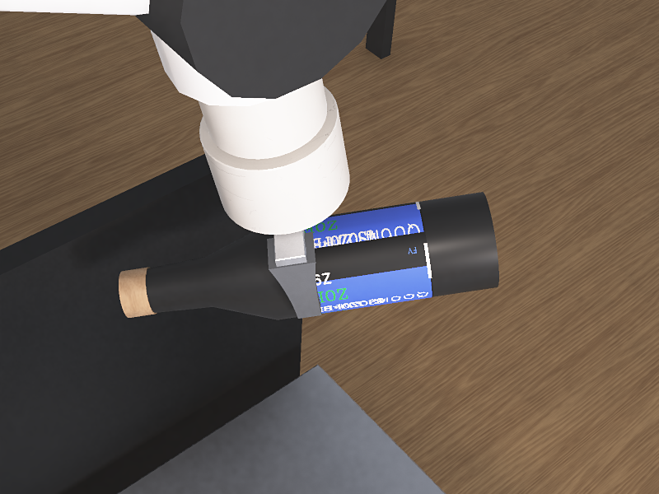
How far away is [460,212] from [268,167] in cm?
14.3

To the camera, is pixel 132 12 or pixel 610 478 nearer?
pixel 132 12

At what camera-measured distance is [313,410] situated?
0.83 metres

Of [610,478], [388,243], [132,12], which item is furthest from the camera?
[610,478]

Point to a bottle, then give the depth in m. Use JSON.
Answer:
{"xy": [345, 263], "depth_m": 0.551}

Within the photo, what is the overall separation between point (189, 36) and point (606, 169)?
1836 mm

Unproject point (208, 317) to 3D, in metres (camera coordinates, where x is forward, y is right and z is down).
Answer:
(0.770, -0.100, 0.058)

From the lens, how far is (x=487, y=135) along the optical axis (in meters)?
2.11

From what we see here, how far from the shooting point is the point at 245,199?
19.01 inches

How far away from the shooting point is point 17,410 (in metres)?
0.68

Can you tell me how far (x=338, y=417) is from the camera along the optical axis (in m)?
0.83

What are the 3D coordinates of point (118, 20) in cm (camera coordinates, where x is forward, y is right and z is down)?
(236.1, -53.7, -57.7)

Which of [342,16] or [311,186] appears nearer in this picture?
[342,16]

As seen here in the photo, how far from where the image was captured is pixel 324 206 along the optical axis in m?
0.50

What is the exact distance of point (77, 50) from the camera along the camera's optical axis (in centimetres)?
226.2

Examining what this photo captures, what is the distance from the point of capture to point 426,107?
7.134 ft

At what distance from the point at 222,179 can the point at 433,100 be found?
5.804 feet

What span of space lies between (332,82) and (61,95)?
0.63 metres
